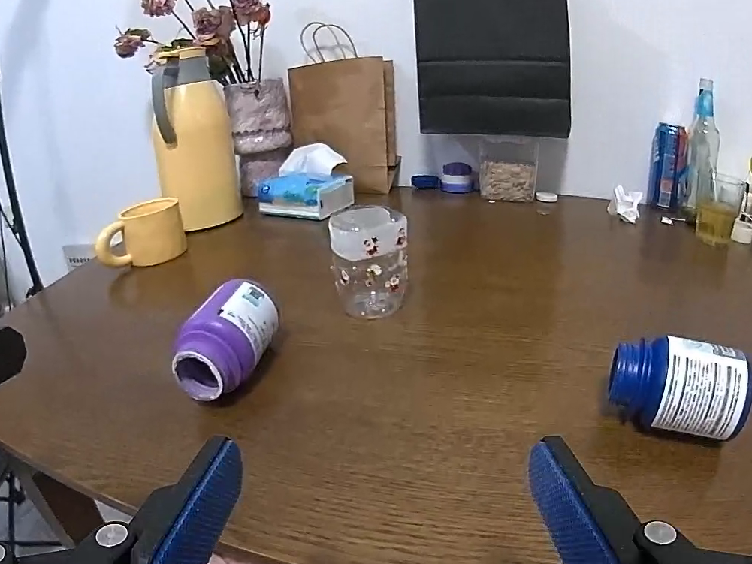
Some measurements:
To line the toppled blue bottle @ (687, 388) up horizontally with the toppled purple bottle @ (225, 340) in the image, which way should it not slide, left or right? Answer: right
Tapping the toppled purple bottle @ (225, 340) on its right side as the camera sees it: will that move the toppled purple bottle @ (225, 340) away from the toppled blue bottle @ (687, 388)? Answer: yes
